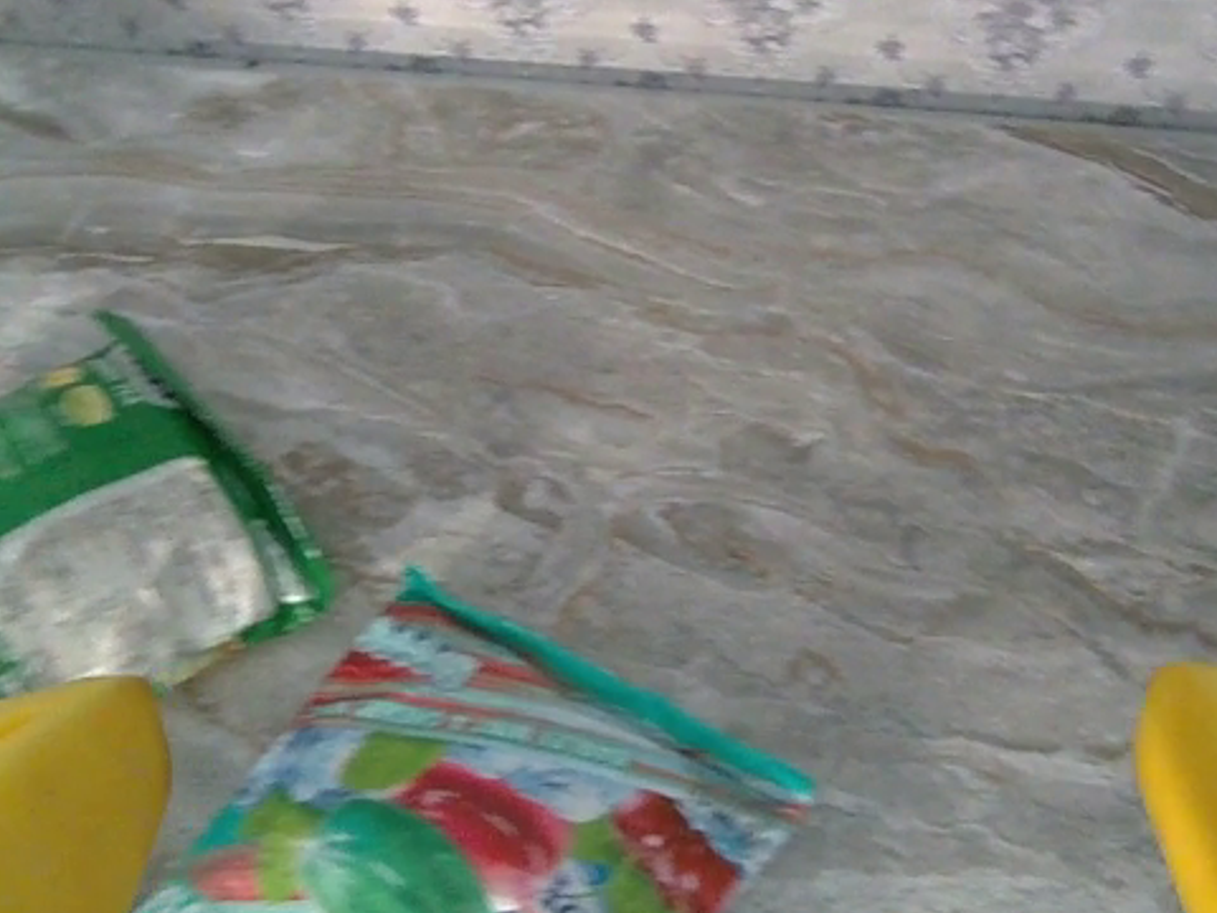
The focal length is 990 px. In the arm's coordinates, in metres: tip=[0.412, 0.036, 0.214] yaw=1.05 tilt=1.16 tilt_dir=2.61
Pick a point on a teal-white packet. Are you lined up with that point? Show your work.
Teal-white packet: at (475, 812)
Where the gripper would land if lowered vertically: below the image
Gap right in the image: about -0.039 m
Gap up in the image: about 0.035 m
Image right, in the arm's axes = (cos(yaw), sin(yaw)) = (cos(1.05), sin(1.05)) = (0.498, 0.867)
Image up, in the arm's axes = (-sin(yaw), cos(yaw)) = (-0.867, 0.498)
Move = gap right * image right + gap up * image up = -0.039 * (0.498, 0.867) + 0.035 * (-0.867, 0.498) = (-0.050, -0.016) m
Goal = tip + move = (0.412, 0.036) + (-0.050, -0.016) = (0.362, 0.020) m
Distance to move = sqrt((-0.050)^2 + (-0.016)^2) = 0.052 m
Lined up (within 0.02 m)? 0.052 >= 0.02, so no
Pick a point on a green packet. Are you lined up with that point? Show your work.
Green packet: at (59, 556)
Where the gripper would land if lowered vertically: below the image
Gap right in the image: about -0.158 m
Gap up in the image: about 0.100 m
Image right, in the arm's axes = (cos(yaw), sin(yaw)) = (cos(1.05), sin(1.05)) = (0.498, 0.867)
Image up, in the arm's axes = (-sin(yaw), cos(yaw)) = (-0.867, 0.498)
Move = gap right * image right + gap up * image up = -0.158 * (0.498, 0.867) + 0.100 * (-0.867, 0.498) = (-0.165, -0.087) m
Goal = tip + move = (0.412, 0.036) + (-0.165, -0.087) = (0.247, -0.051) m
Distance to move = sqrt((-0.165)^2 + (-0.087)^2) = 0.187 m
Lined up (within 0.02 m)? 0.187 >= 0.02, so no
